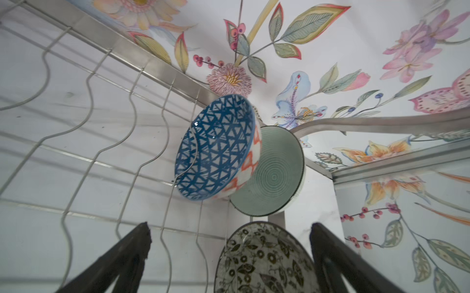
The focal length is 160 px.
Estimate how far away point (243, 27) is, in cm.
24.5
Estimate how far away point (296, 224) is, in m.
0.330
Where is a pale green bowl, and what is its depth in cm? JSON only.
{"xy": [276, 174], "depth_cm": 20.3}
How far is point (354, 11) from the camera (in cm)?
21.5
